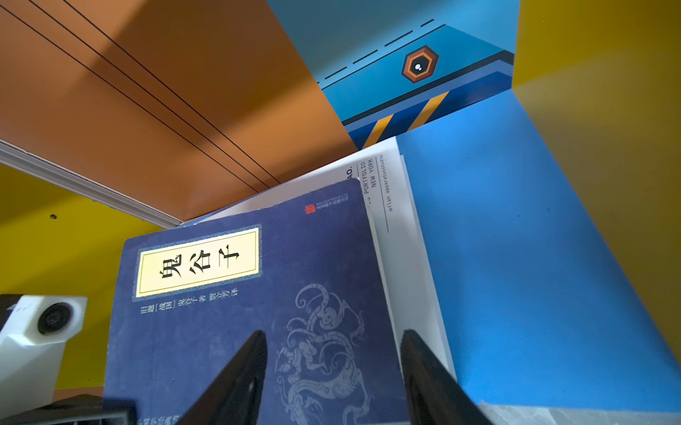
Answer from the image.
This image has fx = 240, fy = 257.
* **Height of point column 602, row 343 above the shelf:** 0.0 cm
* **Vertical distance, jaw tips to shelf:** 9.1 cm
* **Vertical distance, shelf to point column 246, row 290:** 7.3 cm
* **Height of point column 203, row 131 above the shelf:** 3.2 cm
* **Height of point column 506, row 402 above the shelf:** 0.0 cm
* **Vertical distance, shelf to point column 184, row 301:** 8.6 cm
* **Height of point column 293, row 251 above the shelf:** 6.7 cm
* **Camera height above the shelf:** 18.3 cm
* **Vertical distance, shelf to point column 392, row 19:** 2.7 cm
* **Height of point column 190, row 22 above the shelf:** 14.4 cm
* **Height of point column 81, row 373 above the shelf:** 4.6 cm
